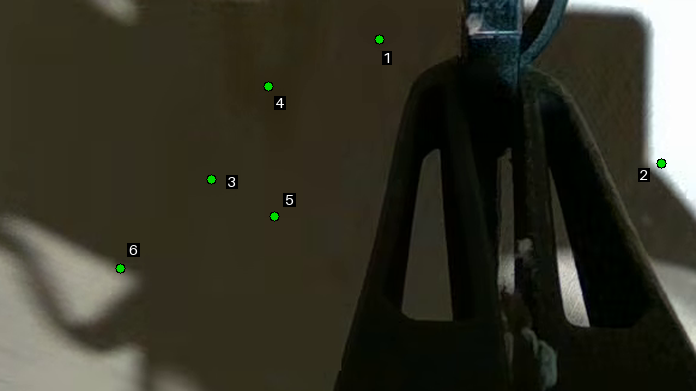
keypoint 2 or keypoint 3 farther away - Keypoint 3.
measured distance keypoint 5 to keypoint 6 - 5.5 cm.
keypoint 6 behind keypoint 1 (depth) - 4.8 cm.
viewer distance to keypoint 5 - 22.4 cm.
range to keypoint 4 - 21.1 cm.
